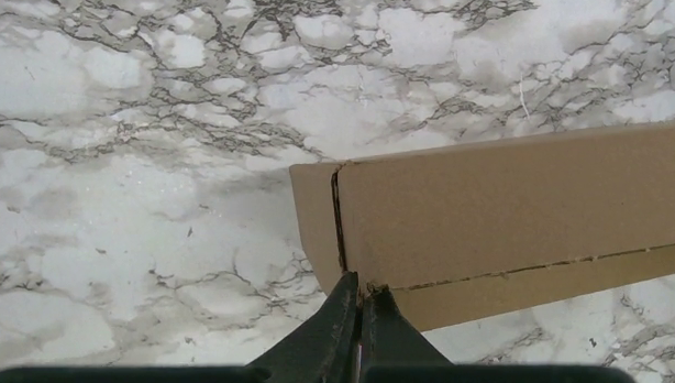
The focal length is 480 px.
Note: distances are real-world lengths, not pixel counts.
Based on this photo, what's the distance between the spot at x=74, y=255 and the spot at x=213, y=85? approx 6 in
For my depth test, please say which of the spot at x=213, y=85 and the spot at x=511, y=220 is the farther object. The spot at x=213, y=85 is further away.
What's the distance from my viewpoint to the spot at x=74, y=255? I'd estimate 13 in.
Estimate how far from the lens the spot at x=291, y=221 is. Somewhere near 13 in.
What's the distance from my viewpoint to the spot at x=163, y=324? 13 in or so.
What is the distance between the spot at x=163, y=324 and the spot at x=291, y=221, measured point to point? Straight line: 4 in.
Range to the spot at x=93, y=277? It's about 13 in away.
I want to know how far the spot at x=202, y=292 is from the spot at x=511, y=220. My estimate is 9 in.
